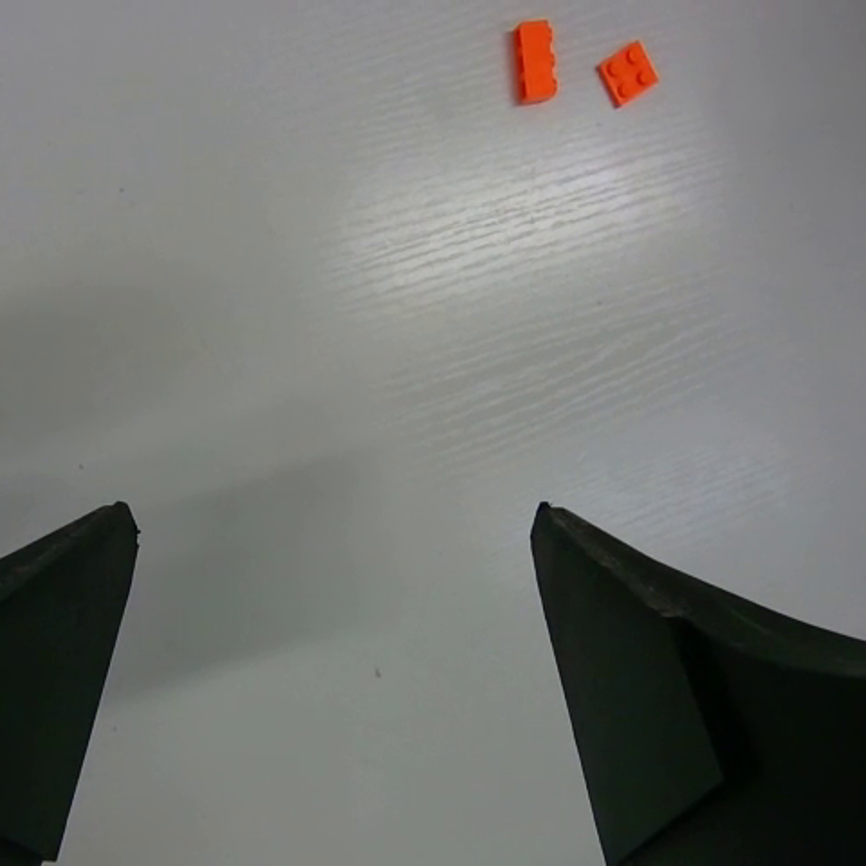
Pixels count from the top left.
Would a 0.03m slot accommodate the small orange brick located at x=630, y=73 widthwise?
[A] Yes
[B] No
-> A
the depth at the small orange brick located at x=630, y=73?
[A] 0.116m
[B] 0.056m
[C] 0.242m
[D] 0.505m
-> C
